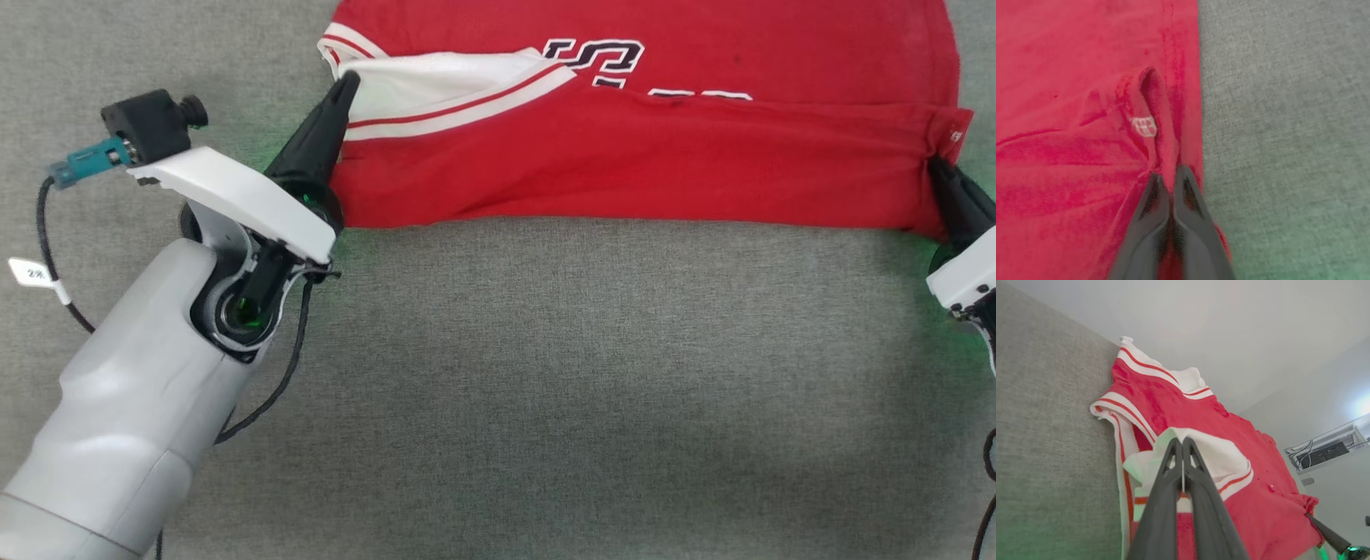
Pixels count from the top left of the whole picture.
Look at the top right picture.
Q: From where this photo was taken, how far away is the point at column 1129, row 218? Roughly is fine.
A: Approximately 9 cm.
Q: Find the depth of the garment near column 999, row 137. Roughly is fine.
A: 11 cm.
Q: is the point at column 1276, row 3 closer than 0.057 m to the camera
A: No
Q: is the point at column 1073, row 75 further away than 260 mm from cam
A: No
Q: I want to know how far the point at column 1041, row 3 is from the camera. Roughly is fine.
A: Looks like 16 cm.
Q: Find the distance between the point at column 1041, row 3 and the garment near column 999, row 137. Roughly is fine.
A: It comes to 9 cm.
